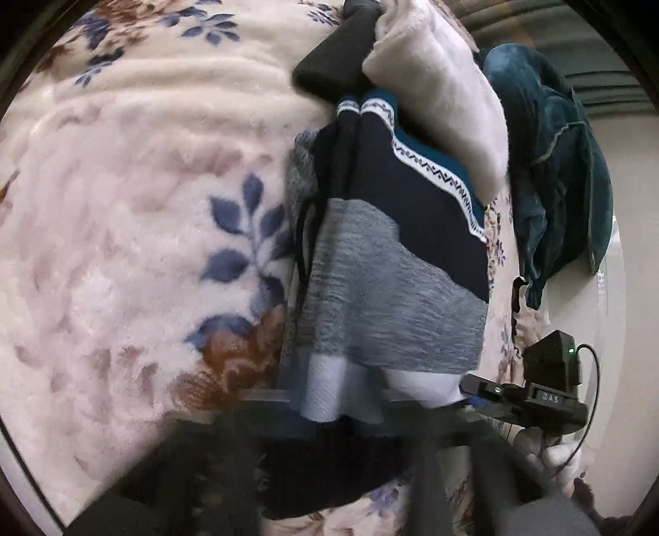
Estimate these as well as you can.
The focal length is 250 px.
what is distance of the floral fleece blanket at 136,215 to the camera The depth is 100 mm.
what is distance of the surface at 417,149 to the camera The depth is 172 mm.
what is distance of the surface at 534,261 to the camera The depth is 526 mm.
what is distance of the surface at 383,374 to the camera The depth is 134 mm.
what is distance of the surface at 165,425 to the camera The depth is 107 mm.
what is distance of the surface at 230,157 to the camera The depth is 136 mm.
